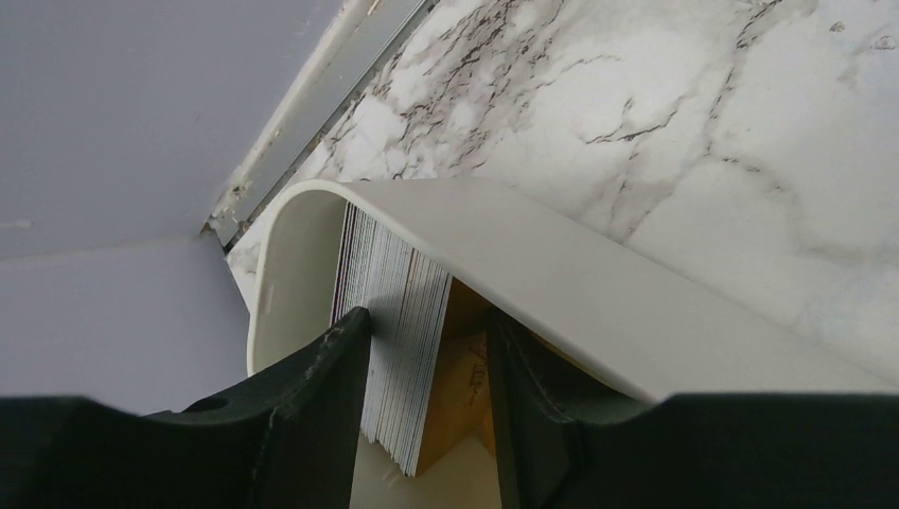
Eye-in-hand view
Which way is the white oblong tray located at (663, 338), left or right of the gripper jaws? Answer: Right.
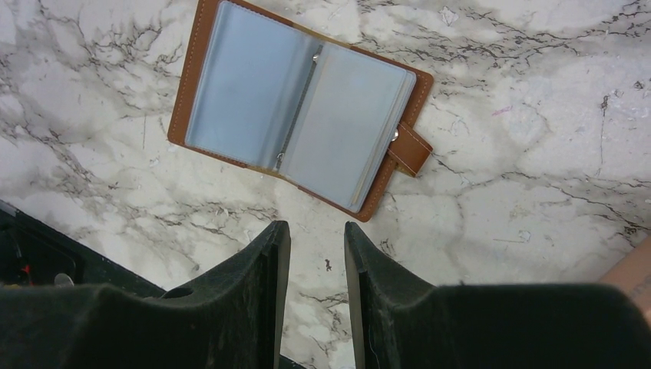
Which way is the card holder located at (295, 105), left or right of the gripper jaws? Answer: Left.
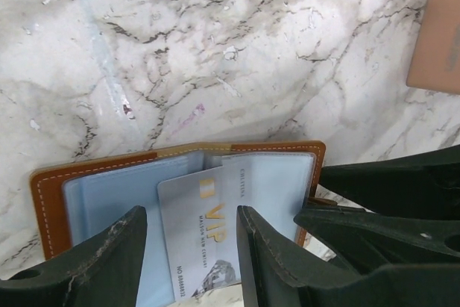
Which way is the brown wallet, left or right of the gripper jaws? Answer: Left.
